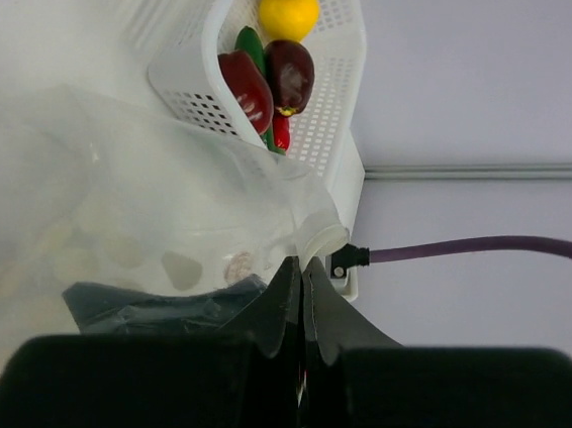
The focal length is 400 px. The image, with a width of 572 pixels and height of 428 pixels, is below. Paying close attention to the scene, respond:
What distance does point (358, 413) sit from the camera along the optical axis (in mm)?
31

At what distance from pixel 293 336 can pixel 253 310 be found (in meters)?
0.014

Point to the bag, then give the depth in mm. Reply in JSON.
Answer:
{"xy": [122, 206], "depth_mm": 347}

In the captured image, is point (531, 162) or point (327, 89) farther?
point (531, 162)

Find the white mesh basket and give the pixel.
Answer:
(340, 70)

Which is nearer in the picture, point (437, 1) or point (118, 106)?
point (118, 106)

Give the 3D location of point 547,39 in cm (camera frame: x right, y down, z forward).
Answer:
(41.3, -27.5, 60.5)

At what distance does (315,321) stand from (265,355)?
0.046 meters

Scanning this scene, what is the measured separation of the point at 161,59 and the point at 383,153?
0.692 meters

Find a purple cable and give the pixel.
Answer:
(476,244)

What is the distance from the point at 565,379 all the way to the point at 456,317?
0.817m

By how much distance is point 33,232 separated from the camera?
279 mm

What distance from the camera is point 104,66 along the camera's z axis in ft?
1.049

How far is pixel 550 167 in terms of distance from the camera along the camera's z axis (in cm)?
82.5

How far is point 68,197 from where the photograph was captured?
0.983 feet

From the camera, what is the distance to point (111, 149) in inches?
13.09

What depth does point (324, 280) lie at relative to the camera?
0.380 ft

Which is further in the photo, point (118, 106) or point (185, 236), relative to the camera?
point (185, 236)

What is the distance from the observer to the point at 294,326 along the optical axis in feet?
0.281

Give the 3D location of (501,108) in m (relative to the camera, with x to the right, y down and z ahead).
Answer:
(0.413, -0.202, 0.738)
